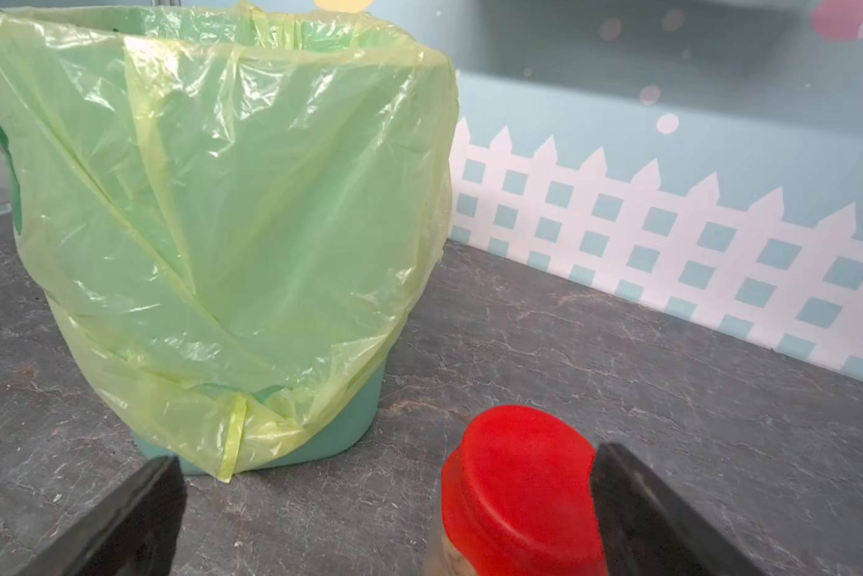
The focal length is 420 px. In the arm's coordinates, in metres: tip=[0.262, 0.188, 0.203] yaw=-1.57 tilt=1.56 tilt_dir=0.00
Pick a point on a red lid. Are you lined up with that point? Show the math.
Red lid: pixel (517, 502)
Going straight down, the gripper lands: below the image
Error right in the image ≈ 0.058 m
Error up in the image ≈ 0.040 m
Image right, in the arm's axes = (cos(yaw), sin(yaw)) = (cos(-1.57), sin(-1.57)) = (0.001, -1.000)
Image up, in the arm's axes = (-sin(yaw), cos(yaw)) = (1.000, 0.001)
Move = error right · image right + error up · image up = 0.058 · (0.001, -1.000) + 0.040 · (1.000, 0.001) = (0.040, -0.058) m
New position = tip + move = (0.262, 0.188) + (0.040, -0.058) = (0.302, 0.130) m
Length of the move = √(0.040² + (-0.058)²) = 0.070 m
Lined up (within 0.02 m)? 0.070 ≥ 0.02, so no
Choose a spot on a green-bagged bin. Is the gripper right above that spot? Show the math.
Green-bagged bin: pixel (229, 149)
Going straight down, the gripper lands: below the image
Error right in the image ≈ -0.062 m
Error up in the image ≈ 0.094 m
Image right, in the arm's axes = (cos(yaw), sin(yaw)) = (cos(-1.57), sin(-1.57)) = (0.001, -1.000)
Image up, in the arm's axes = (-sin(yaw), cos(yaw)) = (1.000, 0.001)
Move = error right · image right + error up · image up = -0.062 · (0.001, -1.000) + 0.094 · (1.000, 0.001) = (0.094, 0.062) m
New position = tip + move = (0.262, 0.188) + (0.094, 0.062) = (0.356, 0.250) m
Length of the move = √(0.094² + 0.062²) = 0.113 m
Lined up (within 0.02 m)? 0.113 ≥ 0.02, so no
